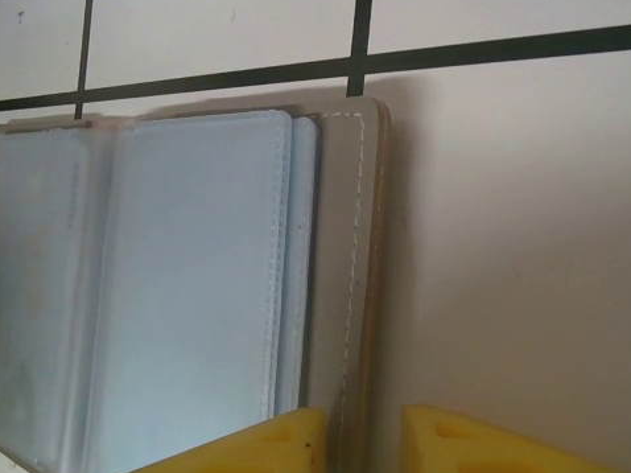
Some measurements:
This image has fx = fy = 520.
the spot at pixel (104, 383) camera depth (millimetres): 132
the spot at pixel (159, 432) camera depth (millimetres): 119
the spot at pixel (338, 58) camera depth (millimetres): 107
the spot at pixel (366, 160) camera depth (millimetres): 92
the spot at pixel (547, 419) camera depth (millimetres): 79
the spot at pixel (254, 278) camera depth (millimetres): 104
